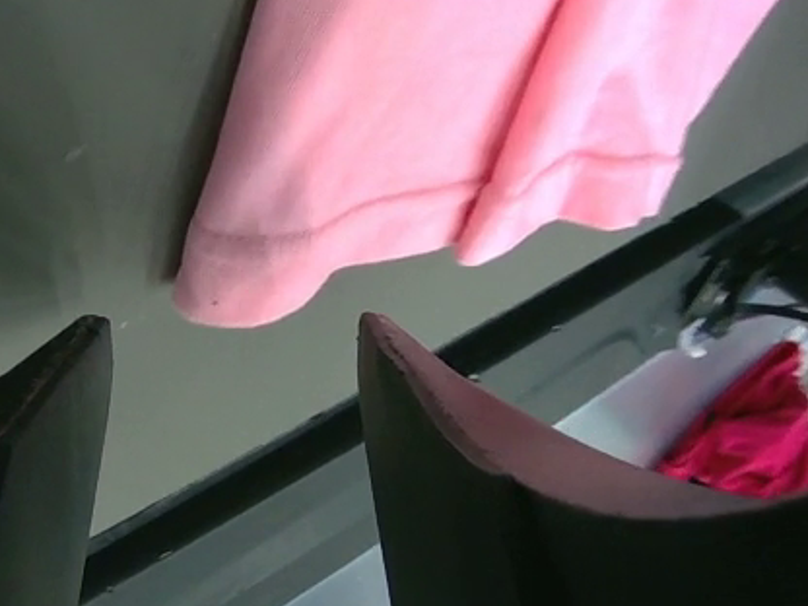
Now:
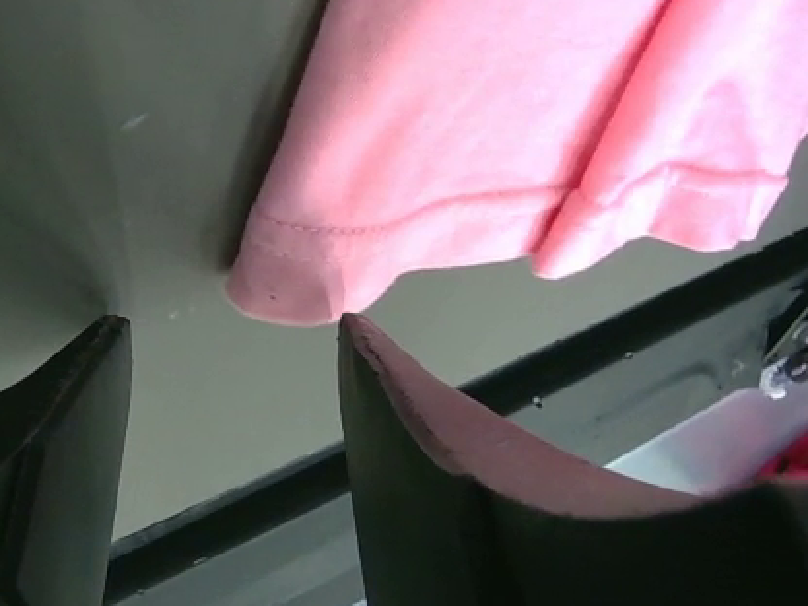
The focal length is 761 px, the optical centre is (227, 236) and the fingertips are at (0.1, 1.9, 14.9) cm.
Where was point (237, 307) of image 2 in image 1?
[184, 314]
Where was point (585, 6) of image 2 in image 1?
[481, 20]
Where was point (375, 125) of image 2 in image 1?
[299, 140]
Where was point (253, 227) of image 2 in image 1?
[193, 240]
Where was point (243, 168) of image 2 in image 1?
[179, 188]
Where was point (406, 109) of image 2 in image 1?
[327, 124]
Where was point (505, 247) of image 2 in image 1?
[429, 239]
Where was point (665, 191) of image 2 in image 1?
[571, 178]
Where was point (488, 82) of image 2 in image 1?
[399, 94]
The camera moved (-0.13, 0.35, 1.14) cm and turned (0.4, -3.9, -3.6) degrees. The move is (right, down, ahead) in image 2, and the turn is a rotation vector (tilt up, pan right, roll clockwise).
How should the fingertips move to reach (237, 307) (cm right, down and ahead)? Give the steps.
Same point in image 1: (184, 314)
Lens distortion: small
Corrected for the turn = (184, 314) rotated by (-0.4, 3.9, 3.6) degrees = (231, 318)
Disparity in y = 318 - 307 = 11 px
Pixels from centre = 318 - 236 = 82 px
Depth = (focal length * move down - pixels from centre * move ahead) / disparity = (761 * 0.35 - 82 * 1.14) / 11 = (266.35 - 93.48) / 11 = 172.87 / 11 = 15.7 cm
Right of the camera = (x - centre x) * depth / focal length = (237 - 227) * 15.7 / 761 = 0.2 cm
Down from the camera = (y - centre y) * depth / focal length = (307 - 236) * 15.7 / 761 = 1.5 cm
Offset = (right, down, depth) - fingertips = (0.2, 1.5, 15.7) - (0.1, 1.9, 14.9) = (0.1, -0.4, 0.8) cm
Between the fingers? maybe
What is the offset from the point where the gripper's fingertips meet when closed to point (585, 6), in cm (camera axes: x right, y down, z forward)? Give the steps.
Same point in image 1: (481, 20)
Lens distortion: small
Corrected for the turn = (481, 20) rotated by (-0.4, 3.9, 3.6) degrees = (553, 39)
Disparity in y = 39 - 6 = 33 px
Pixels from centre = 39 - 236 = -197 px
Depth = (focal length * move down - pixels from centre * move ahead) / disparity = (761 * 0.35 - (-197) * 1.14) / 33 = (266.35 - (-224.58)) / 33 = 490.93 / 33 = 14.9 cm
Right of the camera = (x - centre x) * depth / focal length = (585 - 227) * 14.9 / 761 = 7.0 cm
Down from the camera = (y - centre y) * depth / focal length = (6 - 236) * 14.9 / 761 = -4.5 cm
Offset = (right, down, depth) - fingertips = (7.0, -4.5, 14.9) - (0.1, 1.9, 14.9) = (6.9, -6.4, 0.0) cm
Between the fingers? no
